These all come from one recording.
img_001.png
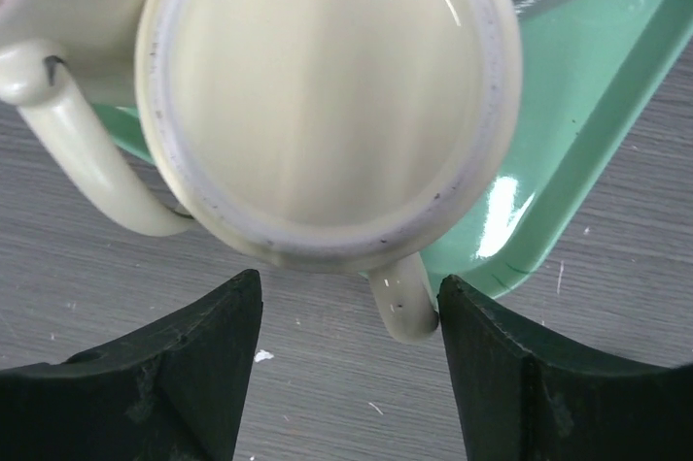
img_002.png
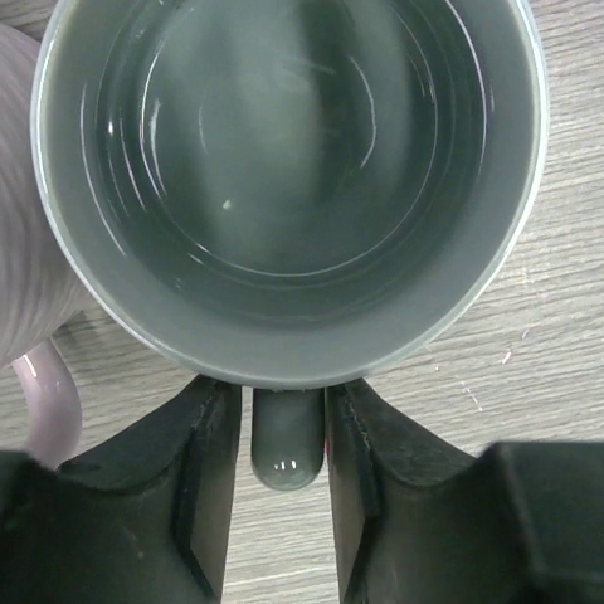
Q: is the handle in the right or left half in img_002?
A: Left
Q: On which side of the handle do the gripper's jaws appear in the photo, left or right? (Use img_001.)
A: Right
